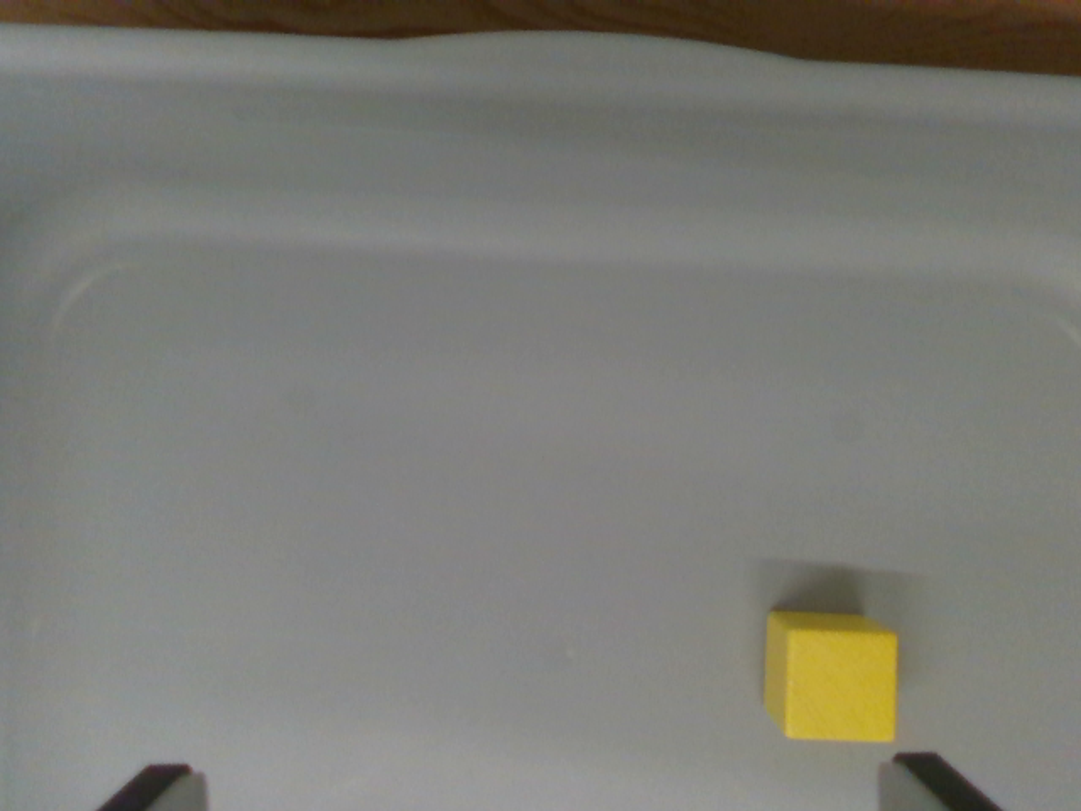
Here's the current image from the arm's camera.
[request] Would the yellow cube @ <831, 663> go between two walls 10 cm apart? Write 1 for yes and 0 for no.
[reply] 1
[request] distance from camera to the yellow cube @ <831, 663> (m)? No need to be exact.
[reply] around 0.42 m
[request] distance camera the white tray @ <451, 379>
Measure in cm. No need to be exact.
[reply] around 46 cm
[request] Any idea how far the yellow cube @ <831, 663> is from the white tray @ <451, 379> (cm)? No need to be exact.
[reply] around 20 cm
